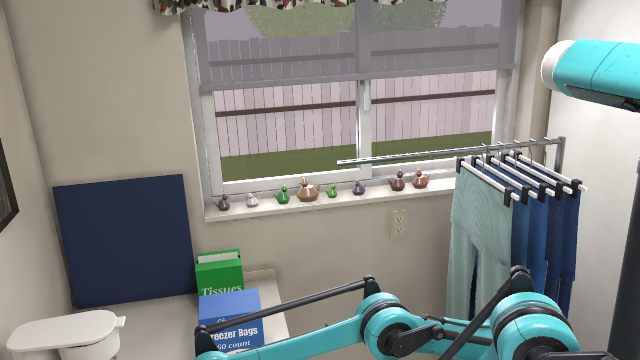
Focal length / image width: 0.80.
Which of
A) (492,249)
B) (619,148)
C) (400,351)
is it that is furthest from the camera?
(619,148)

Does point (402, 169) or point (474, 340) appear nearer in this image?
point (474, 340)

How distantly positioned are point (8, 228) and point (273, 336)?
0.78 meters

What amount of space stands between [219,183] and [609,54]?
1.35 metres

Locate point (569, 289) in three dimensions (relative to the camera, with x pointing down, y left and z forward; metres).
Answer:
(0.306, -0.696, 1.430)

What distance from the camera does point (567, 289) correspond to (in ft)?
4.72

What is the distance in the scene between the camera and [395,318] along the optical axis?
2.973 ft

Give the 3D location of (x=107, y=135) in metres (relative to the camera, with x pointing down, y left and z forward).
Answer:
(-0.139, 0.664, 1.601)

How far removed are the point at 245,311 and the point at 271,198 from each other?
56.5cm

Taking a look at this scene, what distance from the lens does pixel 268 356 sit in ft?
3.01

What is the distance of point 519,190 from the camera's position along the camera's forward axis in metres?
1.38

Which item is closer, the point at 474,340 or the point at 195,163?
the point at 474,340

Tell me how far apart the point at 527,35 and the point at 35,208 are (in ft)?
5.69

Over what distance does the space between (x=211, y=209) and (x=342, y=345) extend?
97.0 centimetres

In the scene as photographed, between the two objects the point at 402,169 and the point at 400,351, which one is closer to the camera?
the point at 400,351

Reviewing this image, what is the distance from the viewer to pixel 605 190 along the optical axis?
1612 mm

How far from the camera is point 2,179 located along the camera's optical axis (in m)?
1.27

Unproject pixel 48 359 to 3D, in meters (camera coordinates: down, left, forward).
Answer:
(0.410, 0.620, 1.171)

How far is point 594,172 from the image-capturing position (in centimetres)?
165.2

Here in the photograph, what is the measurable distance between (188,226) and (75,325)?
57.1cm

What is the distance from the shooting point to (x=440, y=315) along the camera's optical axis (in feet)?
6.88

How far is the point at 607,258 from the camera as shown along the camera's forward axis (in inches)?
64.40

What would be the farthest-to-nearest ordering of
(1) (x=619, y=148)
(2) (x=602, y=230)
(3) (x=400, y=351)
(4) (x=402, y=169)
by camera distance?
(4) (x=402, y=169), (2) (x=602, y=230), (1) (x=619, y=148), (3) (x=400, y=351)
